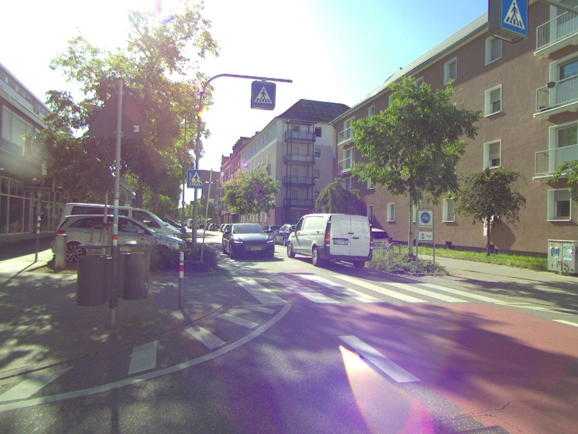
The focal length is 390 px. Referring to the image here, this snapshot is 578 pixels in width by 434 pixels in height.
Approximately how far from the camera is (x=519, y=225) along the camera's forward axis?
19.4 metres

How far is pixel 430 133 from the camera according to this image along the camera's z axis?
42.1ft

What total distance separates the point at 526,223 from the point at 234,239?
46.2 ft

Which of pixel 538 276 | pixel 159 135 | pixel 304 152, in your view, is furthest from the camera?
pixel 304 152

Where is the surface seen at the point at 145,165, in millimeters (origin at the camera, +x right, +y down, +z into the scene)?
(-4114, -1429, 10936)

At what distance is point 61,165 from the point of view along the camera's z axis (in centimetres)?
1138

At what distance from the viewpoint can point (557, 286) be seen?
10.5 metres

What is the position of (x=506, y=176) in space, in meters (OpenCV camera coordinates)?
(9.57, -1.73, 17.39)

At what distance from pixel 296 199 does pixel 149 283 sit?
136 ft

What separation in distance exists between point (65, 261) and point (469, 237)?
20.4m

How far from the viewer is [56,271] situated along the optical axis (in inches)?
413

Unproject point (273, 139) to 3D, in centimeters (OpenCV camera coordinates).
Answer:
(-208, -1001, 5167)

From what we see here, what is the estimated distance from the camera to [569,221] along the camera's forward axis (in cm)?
1716

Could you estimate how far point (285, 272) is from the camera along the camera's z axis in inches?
473

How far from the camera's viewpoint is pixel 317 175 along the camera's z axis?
53.4 metres

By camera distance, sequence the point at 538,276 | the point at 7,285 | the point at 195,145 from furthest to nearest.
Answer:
1. the point at 195,145
2. the point at 538,276
3. the point at 7,285

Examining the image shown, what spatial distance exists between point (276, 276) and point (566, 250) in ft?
32.3

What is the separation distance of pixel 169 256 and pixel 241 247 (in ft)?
17.0

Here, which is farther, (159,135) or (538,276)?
(159,135)

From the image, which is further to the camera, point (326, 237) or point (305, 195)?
point (305, 195)

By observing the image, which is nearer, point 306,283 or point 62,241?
point 306,283

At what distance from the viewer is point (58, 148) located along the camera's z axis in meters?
10.1

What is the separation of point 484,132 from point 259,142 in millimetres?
41675
